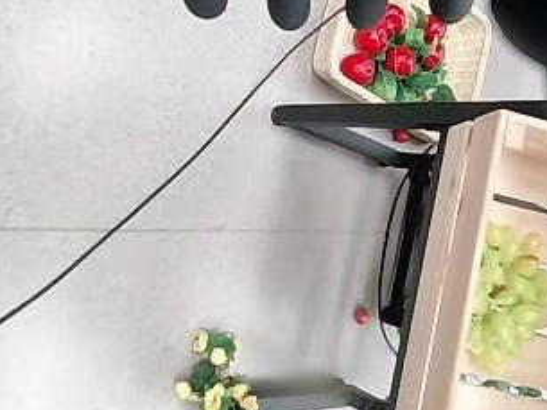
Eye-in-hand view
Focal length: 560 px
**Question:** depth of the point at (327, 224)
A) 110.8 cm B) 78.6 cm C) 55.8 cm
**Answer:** A)

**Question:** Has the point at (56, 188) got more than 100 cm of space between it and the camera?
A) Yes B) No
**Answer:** B)

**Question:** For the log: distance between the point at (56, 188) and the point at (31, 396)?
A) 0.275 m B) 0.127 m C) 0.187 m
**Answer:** A)

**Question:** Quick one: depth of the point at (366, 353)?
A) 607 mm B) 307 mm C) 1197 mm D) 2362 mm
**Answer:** C)

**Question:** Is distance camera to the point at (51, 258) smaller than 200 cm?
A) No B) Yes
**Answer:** B)

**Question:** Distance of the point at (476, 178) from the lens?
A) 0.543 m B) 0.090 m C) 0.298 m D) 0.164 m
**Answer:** A)

